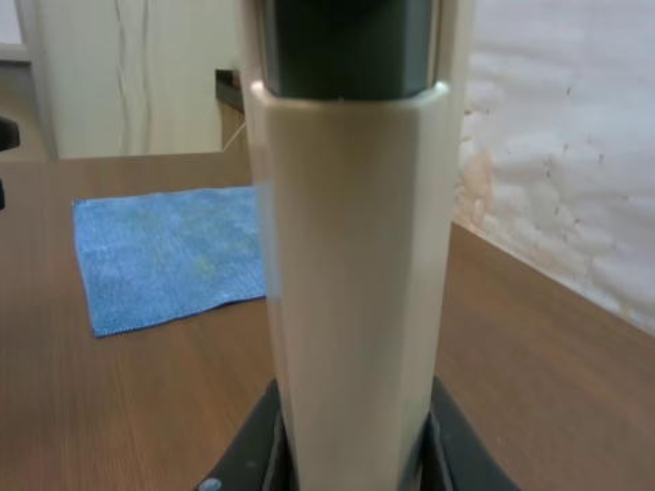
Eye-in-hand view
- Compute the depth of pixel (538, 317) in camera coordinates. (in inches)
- 18.2 inches
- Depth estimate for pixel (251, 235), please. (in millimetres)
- 562 millimetres
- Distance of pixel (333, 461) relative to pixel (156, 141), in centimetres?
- 173.6 centimetres
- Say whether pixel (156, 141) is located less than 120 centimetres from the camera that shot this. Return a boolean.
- false
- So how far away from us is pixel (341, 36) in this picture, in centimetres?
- 4.5 centimetres
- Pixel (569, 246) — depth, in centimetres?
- 51.9 centimetres
